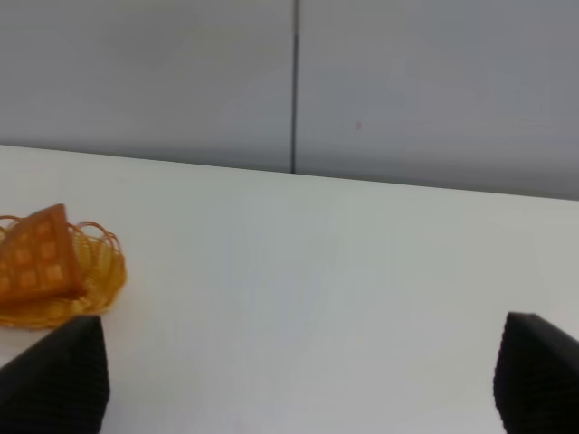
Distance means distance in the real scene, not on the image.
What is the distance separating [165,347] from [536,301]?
14.33 inches

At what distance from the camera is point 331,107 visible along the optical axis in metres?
0.59

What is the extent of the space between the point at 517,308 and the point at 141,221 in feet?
1.30

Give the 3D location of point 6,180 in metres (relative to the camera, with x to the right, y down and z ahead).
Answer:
(-0.324, -0.042, 0.633)

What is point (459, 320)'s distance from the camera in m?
0.54

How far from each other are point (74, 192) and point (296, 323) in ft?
0.97

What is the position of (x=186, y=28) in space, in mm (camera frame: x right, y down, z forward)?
(-100, -180, 530)

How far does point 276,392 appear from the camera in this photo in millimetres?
491

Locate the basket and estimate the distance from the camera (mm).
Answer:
(102,271), 532 mm

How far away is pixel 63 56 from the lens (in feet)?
1.86

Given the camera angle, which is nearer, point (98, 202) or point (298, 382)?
point (298, 382)

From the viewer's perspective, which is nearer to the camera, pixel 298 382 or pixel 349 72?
pixel 298 382

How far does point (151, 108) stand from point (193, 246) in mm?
163

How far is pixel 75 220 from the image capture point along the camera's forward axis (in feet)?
1.97

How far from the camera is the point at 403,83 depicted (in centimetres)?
56.1

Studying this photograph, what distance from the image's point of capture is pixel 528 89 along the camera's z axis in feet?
1.82

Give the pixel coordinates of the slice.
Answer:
[39,257]

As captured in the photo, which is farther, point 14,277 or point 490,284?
point 490,284

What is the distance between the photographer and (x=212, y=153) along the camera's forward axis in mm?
664
